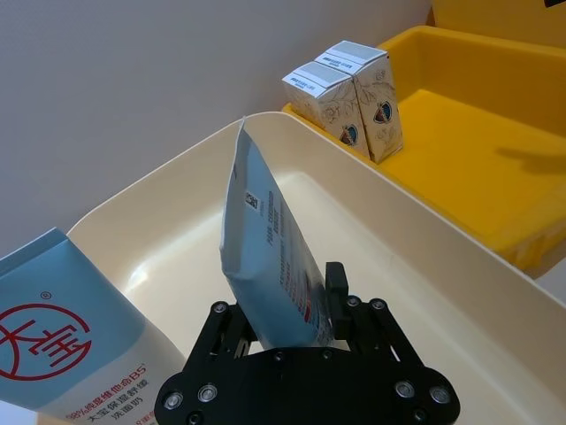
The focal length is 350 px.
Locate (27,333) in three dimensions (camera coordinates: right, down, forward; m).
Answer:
(-0.103, 0.048, 0.139)

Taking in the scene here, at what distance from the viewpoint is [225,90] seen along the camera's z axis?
326mm

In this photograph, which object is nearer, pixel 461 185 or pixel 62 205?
pixel 461 185

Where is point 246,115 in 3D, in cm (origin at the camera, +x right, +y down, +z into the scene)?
(-3.6, -9.8, 34.8)

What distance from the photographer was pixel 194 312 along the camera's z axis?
30.5 centimetres

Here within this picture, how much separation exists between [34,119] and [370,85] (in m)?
0.27

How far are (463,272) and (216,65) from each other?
10.17 inches

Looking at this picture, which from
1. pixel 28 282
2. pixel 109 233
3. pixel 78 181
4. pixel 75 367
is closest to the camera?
pixel 28 282

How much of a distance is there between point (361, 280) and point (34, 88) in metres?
0.29

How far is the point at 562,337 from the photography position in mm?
149

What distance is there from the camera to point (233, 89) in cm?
32.8

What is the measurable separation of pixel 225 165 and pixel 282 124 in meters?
0.07

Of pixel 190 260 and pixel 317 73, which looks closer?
pixel 317 73

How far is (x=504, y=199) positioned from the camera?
0.27 meters

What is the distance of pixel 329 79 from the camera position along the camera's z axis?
28.1cm

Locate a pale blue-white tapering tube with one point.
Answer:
(270,257)

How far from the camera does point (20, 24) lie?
9.44 inches

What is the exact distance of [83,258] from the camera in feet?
0.45
